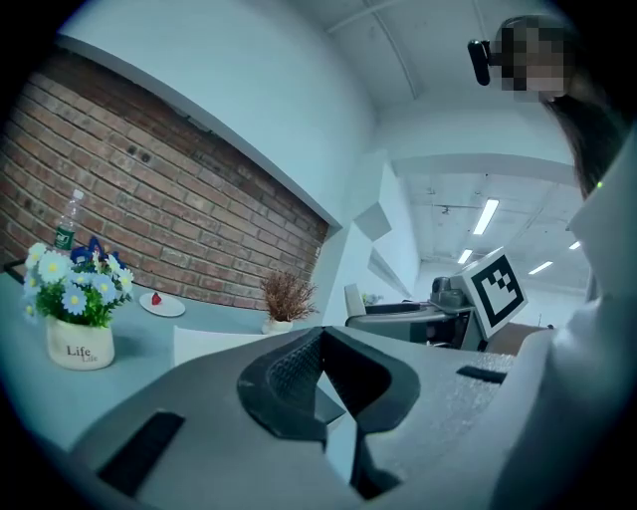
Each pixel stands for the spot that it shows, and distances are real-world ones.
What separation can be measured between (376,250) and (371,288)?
77.8 cm

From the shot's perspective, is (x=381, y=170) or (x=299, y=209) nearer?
(x=299, y=209)

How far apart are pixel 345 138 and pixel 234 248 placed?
1.09 metres

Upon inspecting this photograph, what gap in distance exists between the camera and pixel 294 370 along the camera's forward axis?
0.226 ft

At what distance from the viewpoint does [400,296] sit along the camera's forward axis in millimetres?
3617

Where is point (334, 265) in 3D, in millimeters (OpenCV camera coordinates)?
(101, 77, 978)

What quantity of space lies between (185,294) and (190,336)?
41.7 cm

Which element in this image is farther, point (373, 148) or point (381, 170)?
point (373, 148)

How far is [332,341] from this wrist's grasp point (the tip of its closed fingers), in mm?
19

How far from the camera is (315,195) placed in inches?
31.73

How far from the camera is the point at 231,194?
1.956 feet

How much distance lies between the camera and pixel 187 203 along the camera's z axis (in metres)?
0.47

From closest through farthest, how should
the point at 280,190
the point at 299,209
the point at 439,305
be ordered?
the point at 439,305
the point at 280,190
the point at 299,209

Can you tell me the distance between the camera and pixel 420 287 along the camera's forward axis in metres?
4.38

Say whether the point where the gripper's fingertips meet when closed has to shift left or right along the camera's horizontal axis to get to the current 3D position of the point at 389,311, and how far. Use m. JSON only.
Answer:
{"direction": "right", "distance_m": 0.093}

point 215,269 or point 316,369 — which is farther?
point 215,269

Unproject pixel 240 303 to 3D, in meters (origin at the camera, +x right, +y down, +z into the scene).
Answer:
(-0.395, 0.248, 0.681)

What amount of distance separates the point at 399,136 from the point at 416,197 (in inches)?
71.19

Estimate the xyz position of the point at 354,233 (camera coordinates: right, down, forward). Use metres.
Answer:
(0.253, -0.145, 1.059)

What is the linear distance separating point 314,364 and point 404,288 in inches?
144.59

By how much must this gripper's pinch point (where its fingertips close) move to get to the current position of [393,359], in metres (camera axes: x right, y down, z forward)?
(0.028, -0.002, -0.050)

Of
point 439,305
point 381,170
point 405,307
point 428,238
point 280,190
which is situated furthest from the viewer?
point 428,238

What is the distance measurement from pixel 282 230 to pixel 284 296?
453mm

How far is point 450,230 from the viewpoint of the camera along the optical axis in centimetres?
295.7

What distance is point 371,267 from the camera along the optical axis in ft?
6.36

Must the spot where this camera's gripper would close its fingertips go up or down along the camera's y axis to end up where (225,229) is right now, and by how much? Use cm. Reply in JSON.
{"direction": "up", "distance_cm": 16.0}

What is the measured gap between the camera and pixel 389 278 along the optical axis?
2.55m
